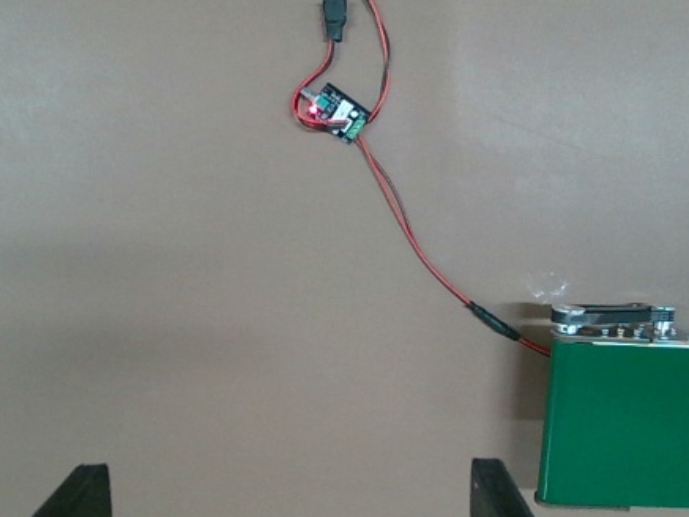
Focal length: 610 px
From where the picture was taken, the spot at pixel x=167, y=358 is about 23.1 inches away.
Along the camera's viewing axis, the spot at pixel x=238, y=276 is 22.8 inches out.
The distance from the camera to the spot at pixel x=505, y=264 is 23.1 inches.
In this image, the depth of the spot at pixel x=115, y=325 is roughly 22.8 inches.
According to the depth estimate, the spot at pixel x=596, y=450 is 21.5 inches from the camera.
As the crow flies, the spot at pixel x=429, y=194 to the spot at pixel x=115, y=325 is 12.7 inches.
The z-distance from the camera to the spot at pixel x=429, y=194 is 22.6 inches.
